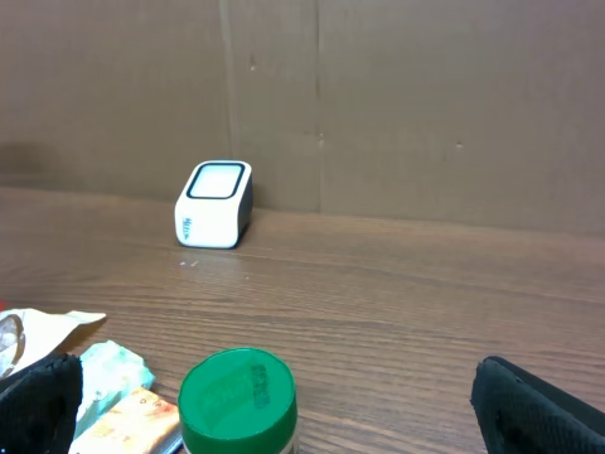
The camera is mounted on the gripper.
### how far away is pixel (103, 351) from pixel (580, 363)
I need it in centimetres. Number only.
39.7

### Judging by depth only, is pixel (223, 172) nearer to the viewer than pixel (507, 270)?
No.

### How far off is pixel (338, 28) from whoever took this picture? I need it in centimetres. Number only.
54.5

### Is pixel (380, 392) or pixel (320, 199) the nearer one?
pixel (380, 392)

